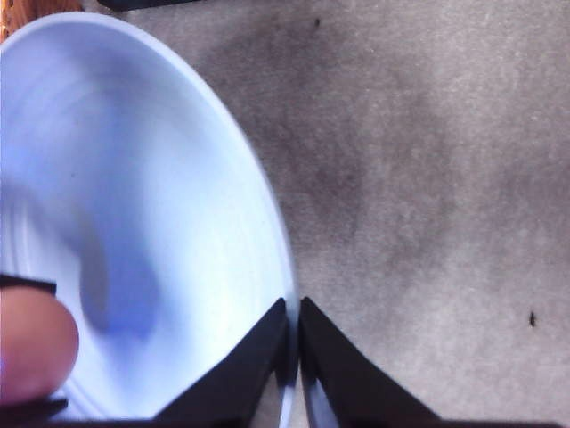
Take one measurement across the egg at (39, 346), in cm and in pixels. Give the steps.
Real size ≈ 4.3 cm
Opposite edges: (39, 290), (39, 398)
Size in the image = 398 - 290 = 108 px
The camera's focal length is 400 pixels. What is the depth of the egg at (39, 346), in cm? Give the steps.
Distance from the camera = focal length * real size / size in the image = 400 * 4.3 / 108 = 15.9 cm
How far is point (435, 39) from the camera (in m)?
0.178
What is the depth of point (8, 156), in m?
0.180
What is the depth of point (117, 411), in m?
0.169
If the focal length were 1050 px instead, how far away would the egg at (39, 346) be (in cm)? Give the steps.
Distance from the camera = focal length * real size / size in the image = 1050 * 4.3 / 108 = 41.8 cm
